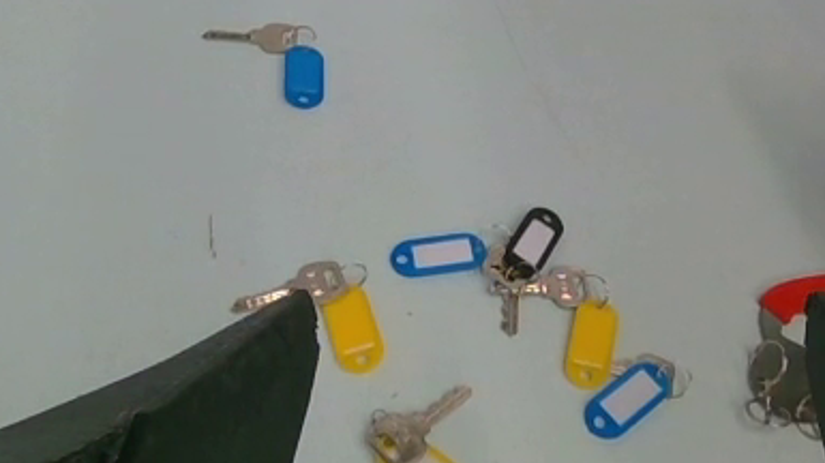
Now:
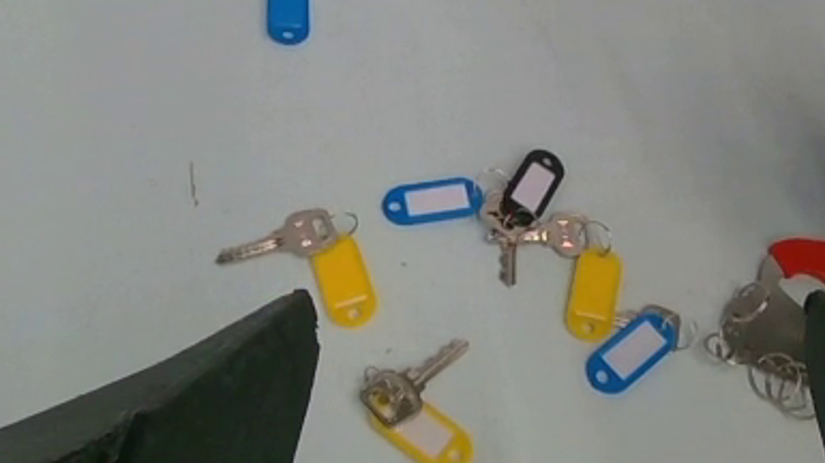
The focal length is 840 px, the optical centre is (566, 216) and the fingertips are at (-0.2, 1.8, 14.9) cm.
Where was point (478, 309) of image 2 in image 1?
[481, 357]
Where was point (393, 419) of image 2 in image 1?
[398, 460]
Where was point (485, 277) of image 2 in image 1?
[487, 327]
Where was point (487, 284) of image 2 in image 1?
[489, 333]
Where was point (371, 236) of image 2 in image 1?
[380, 287]
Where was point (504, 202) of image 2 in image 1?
[506, 256]
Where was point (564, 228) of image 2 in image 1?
[563, 281]
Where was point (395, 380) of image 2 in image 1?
[401, 423]
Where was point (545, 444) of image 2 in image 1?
out of view
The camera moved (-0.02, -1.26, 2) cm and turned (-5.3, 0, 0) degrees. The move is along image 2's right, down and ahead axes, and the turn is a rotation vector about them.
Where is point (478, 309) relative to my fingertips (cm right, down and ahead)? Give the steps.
In image 1: (481, 357)
Lens distortion: small
With the camera's turn undone = (481, 357) rotated by (5.3, 0, 0) degrees = (482, 278)
Shift in y = 278 - 309 = -31 px
Pixels from centre = 278 - 216 = 62 px
Depth = (focal length * move down - pixels from centre * move ahead) / shift = (840 * (-1.26) - 62 * 2) / (-31) = (-1058.4 - 124) / (-31) = -1182.4 / (-31) = 38.1 cm
Right of the camera = (x - centre x) * depth / focal length = (478 - 566) * 38.1 / 840 = -4.0 cm
Down from the camera = (y - centre y) * depth / focal length = (309 - 216) * 38.1 / 840 = 4.2 cm
From the fingertips = (right, down, depth) - fingertips = (-4.0, 4.2, 38.1) - (-0.2, 1.8, 14.9) = (-3.8, 2.4, 23.2) cm
Would closing now pinch that exact spot? no
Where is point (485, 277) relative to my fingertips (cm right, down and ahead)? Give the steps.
In image 1: (487, 327)
Lens distortion: small
With the camera's turn undone = (487, 327) rotated by (5.3, 0, 0) degrees = (488, 249)
Shift in y = 249 - 277 = -28 px
Pixels from centre = 249 - 216 = 33 px
Depth = (focal length * move down - pixels from centre * move ahead) / shift = (840 * (-1.26) - 33 * 2) / (-28) = (-1058.4 - 66) / (-28) = -1124.4 / (-28) = 40.2 cm
Right of the camera = (x - centre x) * depth / focal length = (485 - 566) * 40.2 / 840 = -3.9 cm
Down from the camera = (y - centre y) * depth / focal length = (277 - 216) * 40.2 / 840 = 2.9 cm
From the fingertips = (right, down, depth) - fingertips = (-3.9, 2.9, 40.2) - (-0.2, 1.8, 14.9) = (-3.7, 1.1, 25.3) cm
Would closing now pinch that exact spot? no
